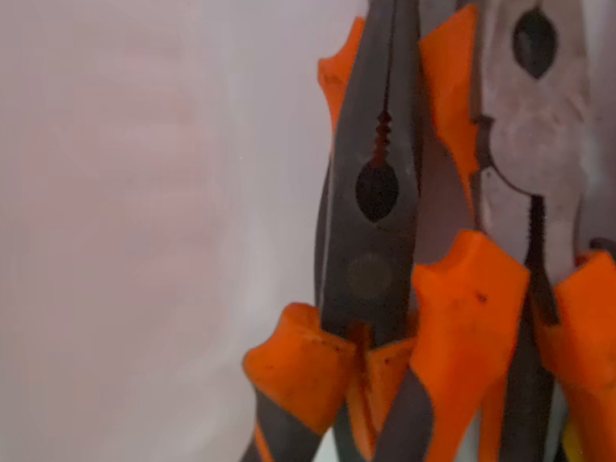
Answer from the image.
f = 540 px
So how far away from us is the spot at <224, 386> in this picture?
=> 17 cm.
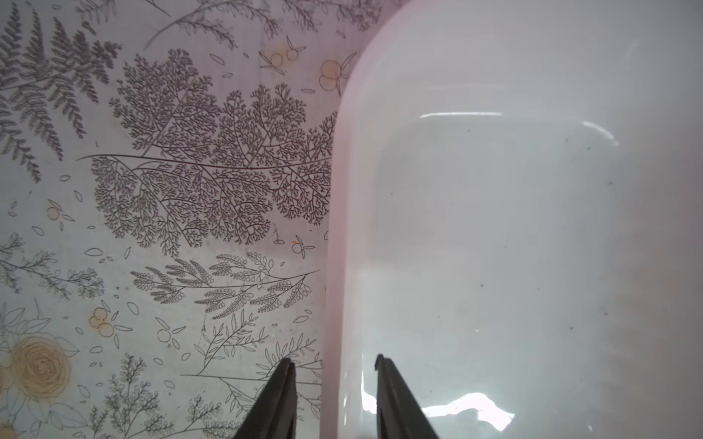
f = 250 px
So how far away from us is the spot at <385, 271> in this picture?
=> 14 cm.
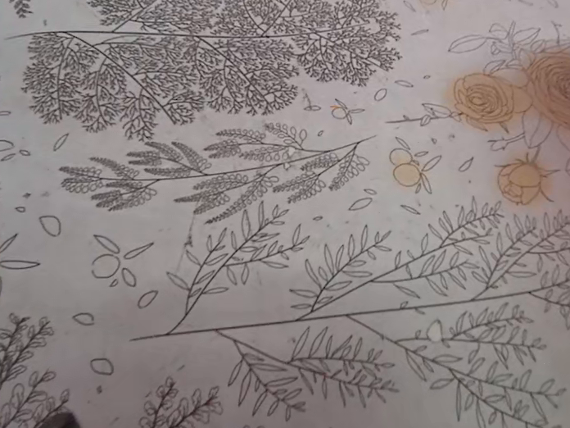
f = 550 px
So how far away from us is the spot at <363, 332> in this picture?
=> 17 cm.
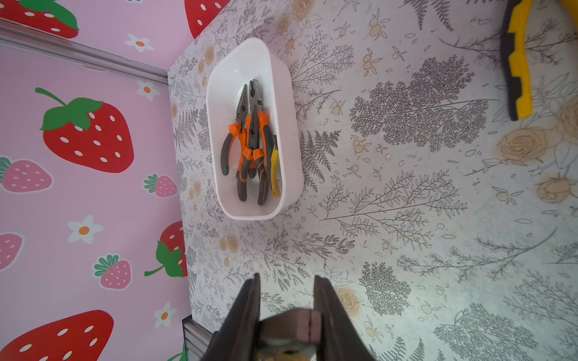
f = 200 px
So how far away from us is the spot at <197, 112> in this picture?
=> 54 cm.
